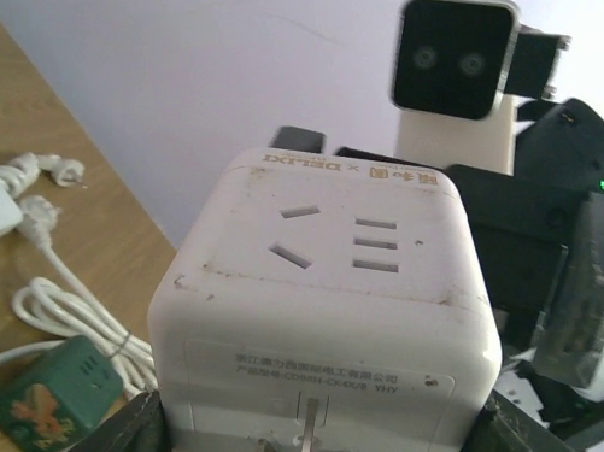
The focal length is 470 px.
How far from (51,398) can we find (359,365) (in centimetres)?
30.2

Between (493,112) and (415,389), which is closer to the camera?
(415,389)

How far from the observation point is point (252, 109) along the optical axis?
651 millimetres

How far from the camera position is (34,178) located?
1.464ft

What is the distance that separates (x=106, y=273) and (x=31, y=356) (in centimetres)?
14.9

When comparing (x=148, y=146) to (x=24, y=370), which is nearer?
(x=24, y=370)

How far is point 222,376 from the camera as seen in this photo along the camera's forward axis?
0.078 m

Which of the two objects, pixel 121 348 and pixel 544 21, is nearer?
pixel 121 348

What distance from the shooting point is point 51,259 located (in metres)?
0.400

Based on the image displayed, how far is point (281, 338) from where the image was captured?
0.237ft

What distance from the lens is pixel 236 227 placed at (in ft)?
0.287

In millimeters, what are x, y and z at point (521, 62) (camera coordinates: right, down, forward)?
(81, -61, 175)

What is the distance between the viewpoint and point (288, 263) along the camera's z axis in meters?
0.080

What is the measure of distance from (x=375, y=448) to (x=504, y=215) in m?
0.119

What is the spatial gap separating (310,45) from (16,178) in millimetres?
382

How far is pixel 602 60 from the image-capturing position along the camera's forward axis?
600mm

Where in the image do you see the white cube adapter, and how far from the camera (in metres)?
(328, 316), 0.072 metres

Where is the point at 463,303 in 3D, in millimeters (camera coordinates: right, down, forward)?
(26, 13, 75)
